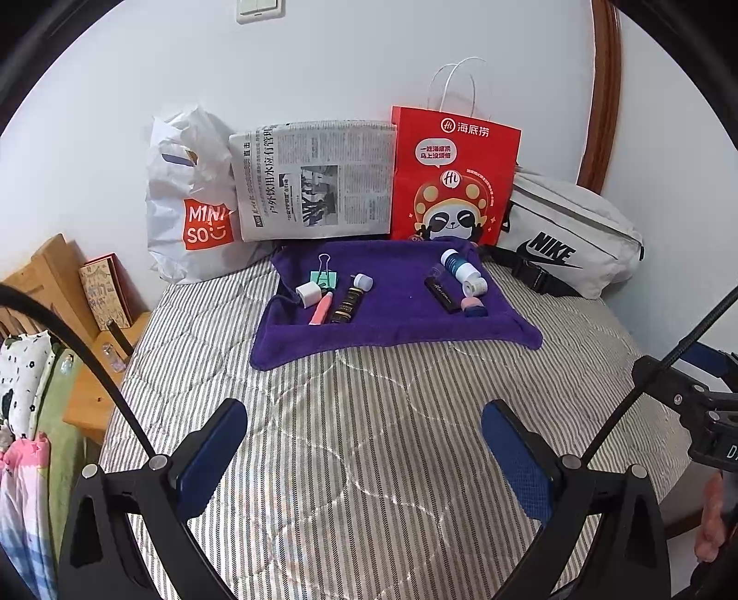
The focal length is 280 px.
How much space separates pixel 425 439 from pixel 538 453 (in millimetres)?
219

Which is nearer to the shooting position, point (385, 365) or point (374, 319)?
point (385, 365)

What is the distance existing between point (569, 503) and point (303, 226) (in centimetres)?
47.3

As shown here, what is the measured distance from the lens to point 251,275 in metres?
0.475

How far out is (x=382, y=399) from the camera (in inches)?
12.17

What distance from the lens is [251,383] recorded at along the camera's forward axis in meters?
0.318

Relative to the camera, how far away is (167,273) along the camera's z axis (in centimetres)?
43.4

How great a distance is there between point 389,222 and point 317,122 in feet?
0.736

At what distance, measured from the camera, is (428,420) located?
28.9 centimetres

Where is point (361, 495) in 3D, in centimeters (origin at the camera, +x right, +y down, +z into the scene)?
(-0.2, 16.4, 22.9)

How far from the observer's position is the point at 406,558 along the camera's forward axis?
182 mm

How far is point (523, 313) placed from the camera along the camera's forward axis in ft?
1.376

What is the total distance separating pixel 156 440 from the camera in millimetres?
248

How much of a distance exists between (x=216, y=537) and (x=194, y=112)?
555mm

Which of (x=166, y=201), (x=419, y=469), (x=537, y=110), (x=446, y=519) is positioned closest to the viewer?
(x=446, y=519)

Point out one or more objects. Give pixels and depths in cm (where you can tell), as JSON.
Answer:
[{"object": "purple towel", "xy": [392, 323], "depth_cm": 34.4}, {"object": "light switch", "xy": [257, 10]}]

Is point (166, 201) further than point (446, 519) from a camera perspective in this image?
Yes

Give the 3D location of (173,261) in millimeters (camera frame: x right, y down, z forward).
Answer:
(-338, -105, 414)
